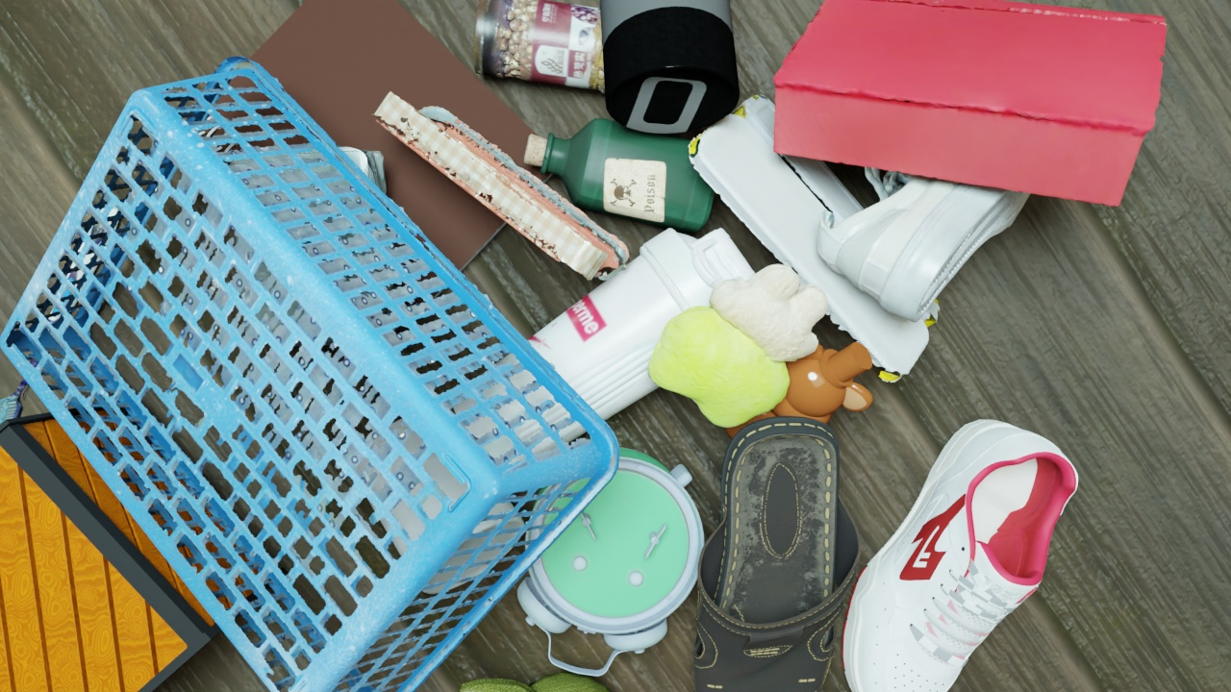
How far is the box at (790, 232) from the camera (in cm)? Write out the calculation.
Opposite edges: (720, 120), (923, 352)
Actual size across the line of sight ≈ 21.4 cm
Size in the image = √((923 - 720)² + (352 - 120)²) = 308 px
Focal length ≈ 880 px
Distance from the camera = focal length · actual size / size in the image = 880 · 21.4 / 308 = 61.1 cm
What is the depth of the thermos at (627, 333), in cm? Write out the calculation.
Opposite edges: (569, 385), (737, 246)
Actual size across the line of sight ≈ 15.1 cm
Size in the image = √((737 - 569)² + (385 - 246)²) = 218 px
Distance from the camera = focal length · actual size / size in the image = 880 · 15.1 / 218 = 61.0 cm
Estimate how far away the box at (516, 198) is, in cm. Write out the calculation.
Opposite edges: (385, 96), (617, 269)
Actual size across the line of sight ≈ 19.0 cm
Size in the image = √((617 - 385)² + (269 - 96)²) = 289 px
Distance from the camera = focal length · actual size / size in the image = 880 · 19.0 / 289 = 57.9 cm
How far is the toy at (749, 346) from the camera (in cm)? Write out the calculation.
Opposite edges: (792, 269), (698, 407)
Actual size across the line of sight ≈ 10.4 cm
Size in the image = √((792 - 698)² + (407 - 269)²) = 167 px
Distance from the camera = focal length · actual size / size in the image = 880 · 10.4 / 167 = 54.8 cm
